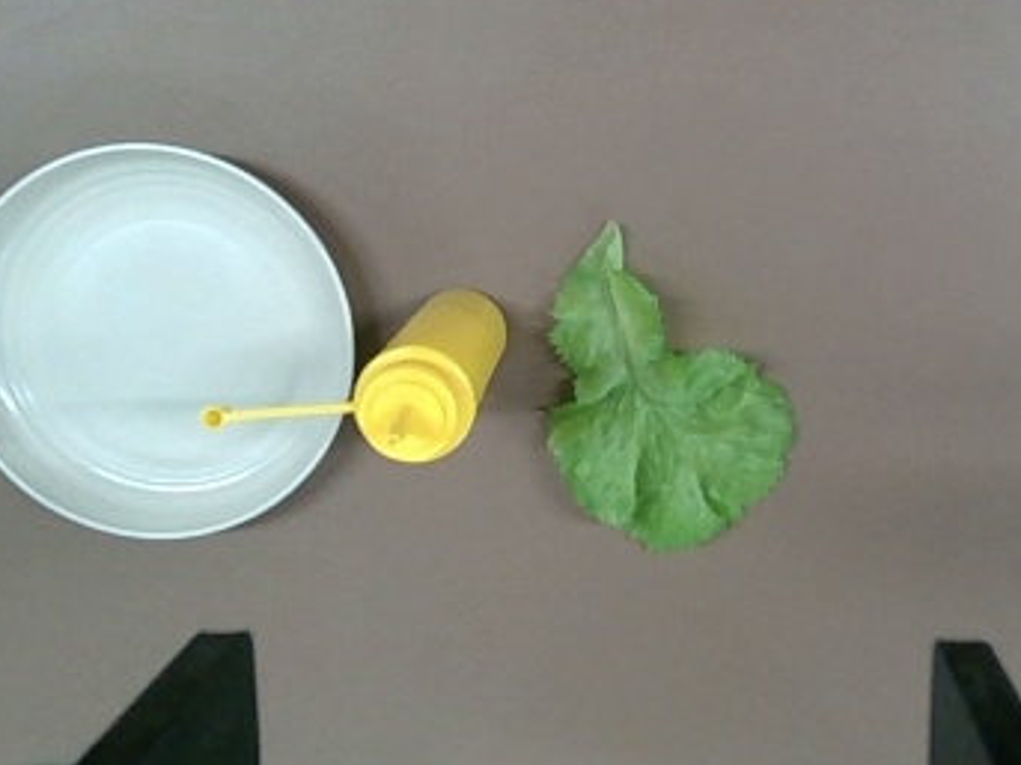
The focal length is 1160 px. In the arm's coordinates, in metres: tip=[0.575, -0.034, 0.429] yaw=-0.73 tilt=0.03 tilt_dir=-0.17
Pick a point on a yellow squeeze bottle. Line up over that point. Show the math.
Yellow squeeze bottle: at (418, 391)
Spot straight below the gripper: (626, 287)
Offset right in the picture ≈ -0.080 m
Offset up in the picture ≈ -0.021 m
Picture right, in the arm's axes = (cos(yaw), sin(yaw)) = (cos(-0.73), sin(-0.73)) = (0.745, -0.667)
Picture up, in the arm's axes = (-sin(yaw), cos(yaw)) = (0.667, 0.745)
Move = offset right × picture right + offset up × picture up = -0.080 × (0.745, -0.667) + (-0.021) × (0.667, 0.745) = (-0.074, 0.038) m
New position = tip + move = (0.575, -0.034) + (-0.074, 0.038) = (0.501, 0.004) m
Length of the move = √((-0.074)² + 0.038²) = 0.083 m
Lined up to begin with (within 0.02 m)? 0.083 ≥ 0.02, so no
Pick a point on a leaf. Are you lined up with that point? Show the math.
Leaf: at (668, 439)
Spot straight below the gripper: (626, 287)
Offset right in the picture ≈ 0.020 m
Offset up in the picture ≈ -0.079 m
Picture right, in the arm's axes = (cos(yaw), sin(yaw)) = (cos(-0.73), sin(-0.73)) = (0.745, -0.667)
Picture up, in the arm's axes = (-sin(yaw), cos(yaw)) = (0.667, 0.745)
Move = offset right × picture right + offset up × picture up = 0.020 × (0.745, -0.667) + (-0.079) × (0.667, 0.745) = (-0.038, -0.072) m
New position = tip + move = (0.575, -0.034) + (-0.038, -0.072) = (0.537, -0.106) m
Length of the move = √((-0.038)² + (-0.072)²) = 0.081 m
Lined up (within 0.02 m)? 0.081 ≥ 0.02, so no
